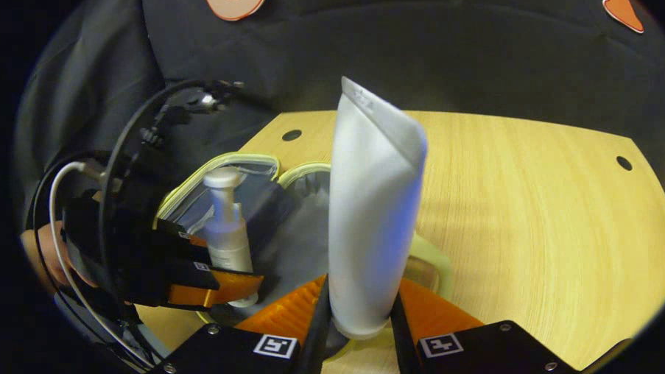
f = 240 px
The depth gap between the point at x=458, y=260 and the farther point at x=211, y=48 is 0.23 m.
